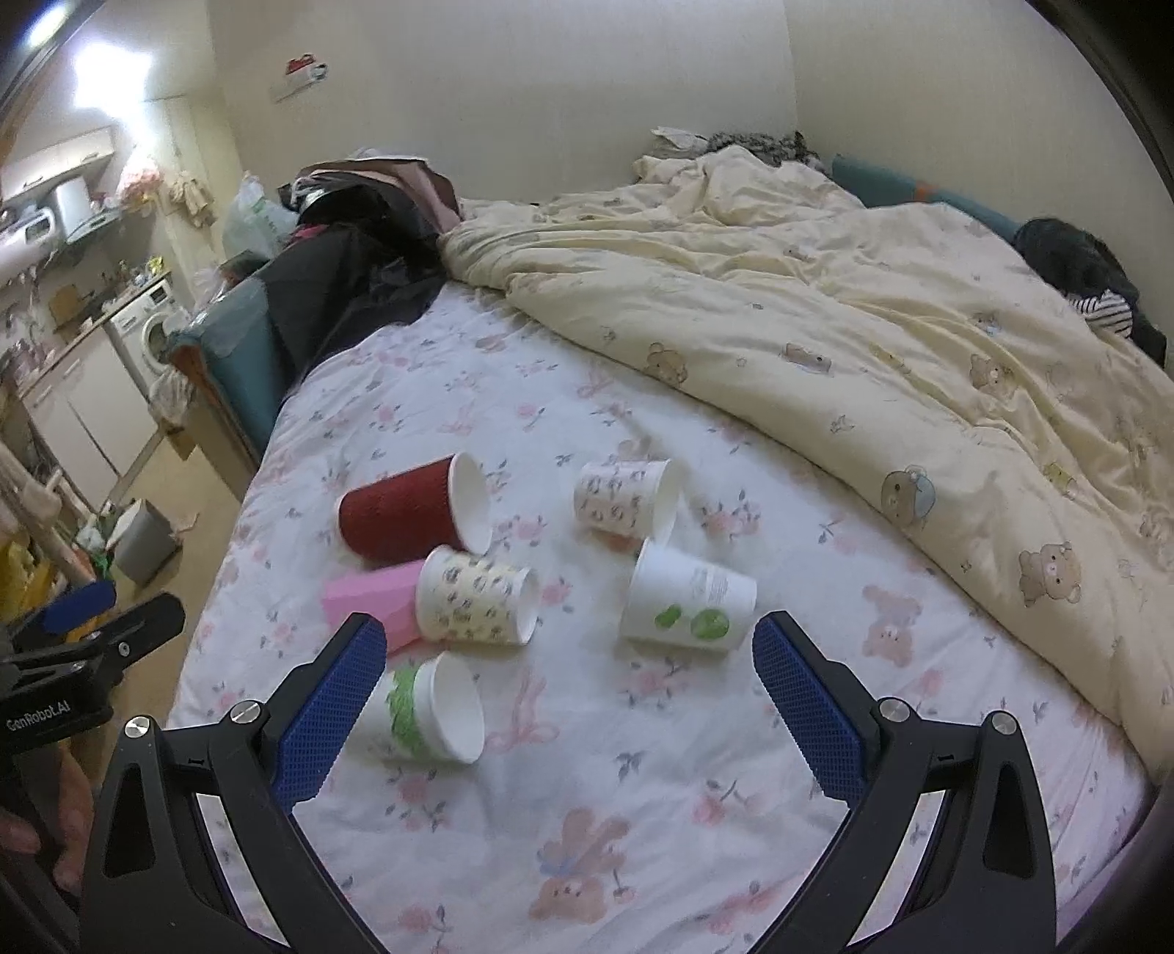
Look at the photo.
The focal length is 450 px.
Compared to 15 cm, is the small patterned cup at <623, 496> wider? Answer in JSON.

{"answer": false}

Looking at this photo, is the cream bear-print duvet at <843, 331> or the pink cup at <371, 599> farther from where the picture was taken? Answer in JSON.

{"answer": "cream bear-print duvet"}

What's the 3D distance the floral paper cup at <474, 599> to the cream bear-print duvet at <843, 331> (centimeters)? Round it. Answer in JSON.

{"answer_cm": 48}

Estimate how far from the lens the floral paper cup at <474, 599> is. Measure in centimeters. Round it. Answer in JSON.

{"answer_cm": 29}

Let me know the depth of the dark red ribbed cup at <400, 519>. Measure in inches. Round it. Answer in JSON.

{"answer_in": 13}

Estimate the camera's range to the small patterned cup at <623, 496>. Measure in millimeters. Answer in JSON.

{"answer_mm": 341}

